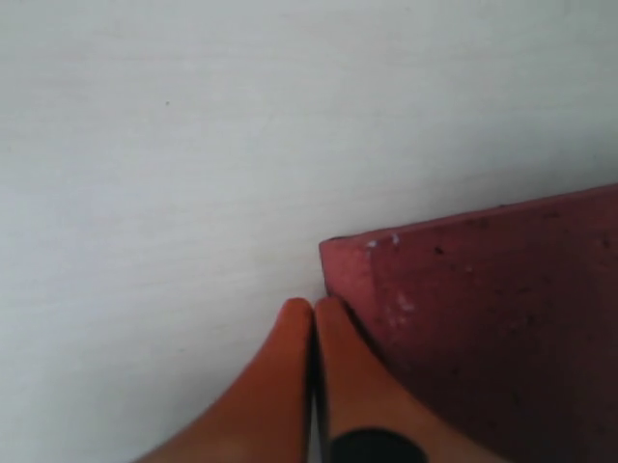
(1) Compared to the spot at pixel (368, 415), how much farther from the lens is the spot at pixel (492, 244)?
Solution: About 0.031 m.
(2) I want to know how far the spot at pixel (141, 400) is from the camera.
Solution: About 0.130 m.
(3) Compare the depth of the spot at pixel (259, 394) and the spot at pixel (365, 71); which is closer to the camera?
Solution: The spot at pixel (259, 394).
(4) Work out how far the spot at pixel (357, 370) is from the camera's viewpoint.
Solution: About 0.082 m.
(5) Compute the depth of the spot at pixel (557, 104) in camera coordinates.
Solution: About 0.161 m.
